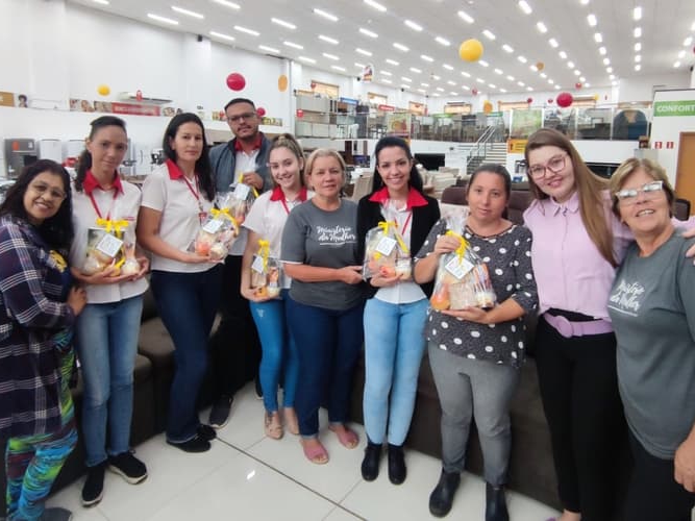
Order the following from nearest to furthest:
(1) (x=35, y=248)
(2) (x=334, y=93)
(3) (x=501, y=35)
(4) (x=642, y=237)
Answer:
(4) (x=642, y=237)
(1) (x=35, y=248)
(3) (x=501, y=35)
(2) (x=334, y=93)

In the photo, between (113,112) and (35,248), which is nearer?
(35,248)

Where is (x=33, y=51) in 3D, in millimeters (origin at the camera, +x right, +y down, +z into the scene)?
(-6529, -4361, 10032)

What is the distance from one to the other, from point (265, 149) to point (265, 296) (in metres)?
0.94

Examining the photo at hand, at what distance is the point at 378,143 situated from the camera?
75.8 inches

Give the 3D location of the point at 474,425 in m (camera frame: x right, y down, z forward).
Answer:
(0.57, 0.74, 2.06)

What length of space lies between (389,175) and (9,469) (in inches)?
70.1

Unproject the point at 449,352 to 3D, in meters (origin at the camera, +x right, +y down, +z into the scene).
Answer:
(0.38, 0.34, 1.72)

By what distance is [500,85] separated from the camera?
22466 millimetres

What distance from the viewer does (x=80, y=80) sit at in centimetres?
1104

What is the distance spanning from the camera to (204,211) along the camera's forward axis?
7.32ft

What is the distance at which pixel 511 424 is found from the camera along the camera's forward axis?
1.94 metres

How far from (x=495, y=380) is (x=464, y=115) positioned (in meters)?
13.2

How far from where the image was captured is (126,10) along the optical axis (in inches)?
440

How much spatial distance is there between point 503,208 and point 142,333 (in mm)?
2155

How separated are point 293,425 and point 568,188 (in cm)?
182

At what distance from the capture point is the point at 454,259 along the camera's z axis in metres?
1.61

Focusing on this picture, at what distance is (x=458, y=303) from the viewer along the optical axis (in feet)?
5.26

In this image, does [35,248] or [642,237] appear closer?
[642,237]

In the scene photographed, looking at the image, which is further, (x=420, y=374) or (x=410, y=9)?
(x=410, y=9)

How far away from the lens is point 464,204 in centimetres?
505

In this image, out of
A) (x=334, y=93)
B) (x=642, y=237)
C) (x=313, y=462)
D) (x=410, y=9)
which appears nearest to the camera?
(x=642, y=237)

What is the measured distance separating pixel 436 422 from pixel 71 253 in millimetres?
1733
